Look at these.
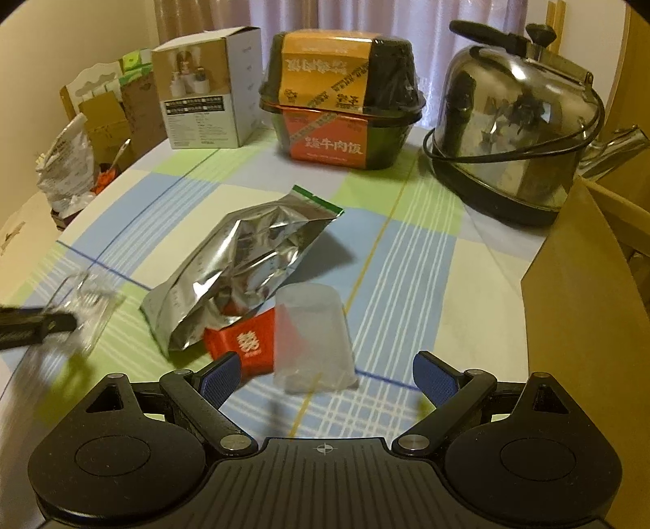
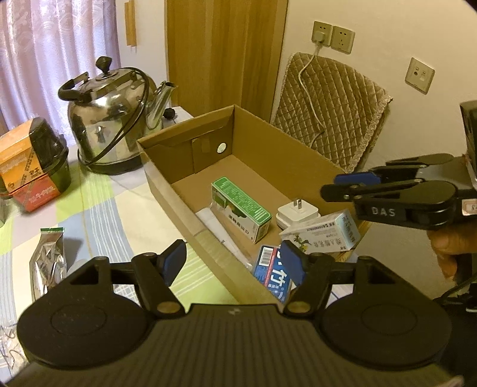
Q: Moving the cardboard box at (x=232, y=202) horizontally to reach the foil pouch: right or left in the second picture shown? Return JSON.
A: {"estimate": "left"}
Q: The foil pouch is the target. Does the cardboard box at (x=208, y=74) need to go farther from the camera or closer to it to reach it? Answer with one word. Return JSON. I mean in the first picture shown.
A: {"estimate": "closer"}
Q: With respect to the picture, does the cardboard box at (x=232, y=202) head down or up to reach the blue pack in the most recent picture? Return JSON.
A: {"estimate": "down"}
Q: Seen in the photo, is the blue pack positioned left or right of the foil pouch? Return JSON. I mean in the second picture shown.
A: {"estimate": "right"}
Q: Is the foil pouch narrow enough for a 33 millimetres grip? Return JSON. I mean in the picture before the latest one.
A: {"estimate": false}
